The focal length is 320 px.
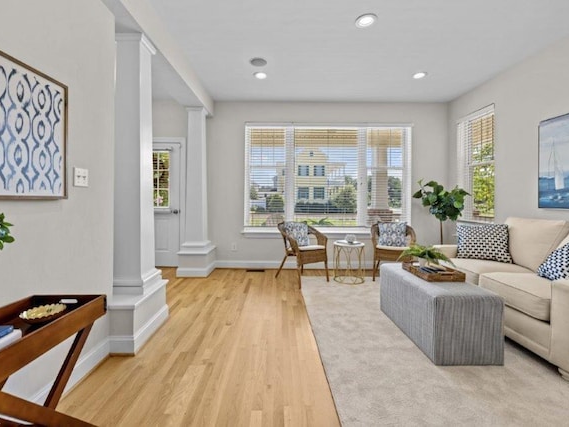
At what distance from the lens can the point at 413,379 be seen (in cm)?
201

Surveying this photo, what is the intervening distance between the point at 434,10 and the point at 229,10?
1.74 metres

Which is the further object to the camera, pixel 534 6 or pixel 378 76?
pixel 378 76

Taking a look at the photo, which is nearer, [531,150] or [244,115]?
[531,150]

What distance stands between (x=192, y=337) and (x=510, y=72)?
4.61 meters

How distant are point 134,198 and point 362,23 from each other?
251cm

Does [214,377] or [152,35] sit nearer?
[214,377]

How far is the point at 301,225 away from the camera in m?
4.77

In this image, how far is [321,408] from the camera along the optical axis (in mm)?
1756

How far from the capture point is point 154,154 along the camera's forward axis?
5.31 metres

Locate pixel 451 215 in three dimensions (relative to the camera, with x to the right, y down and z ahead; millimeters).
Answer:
(2367, 28, 4539)

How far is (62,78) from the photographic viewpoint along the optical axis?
1779 millimetres

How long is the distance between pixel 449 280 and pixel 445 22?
2.30 metres

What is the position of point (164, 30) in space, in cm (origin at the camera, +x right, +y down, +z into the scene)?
(-112, -171, 298)

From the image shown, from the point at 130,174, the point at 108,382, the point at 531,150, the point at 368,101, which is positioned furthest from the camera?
the point at 368,101

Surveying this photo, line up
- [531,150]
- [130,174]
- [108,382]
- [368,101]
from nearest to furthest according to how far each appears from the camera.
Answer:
[108,382] → [130,174] → [531,150] → [368,101]

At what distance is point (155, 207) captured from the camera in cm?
533

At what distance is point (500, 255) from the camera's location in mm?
3388

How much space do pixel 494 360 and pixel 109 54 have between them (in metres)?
3.42

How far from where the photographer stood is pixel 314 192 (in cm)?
534

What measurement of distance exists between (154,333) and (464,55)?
14.0 feet

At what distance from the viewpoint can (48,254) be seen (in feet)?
5.51

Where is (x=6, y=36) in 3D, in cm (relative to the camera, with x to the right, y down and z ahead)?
(-122, -78, 140)
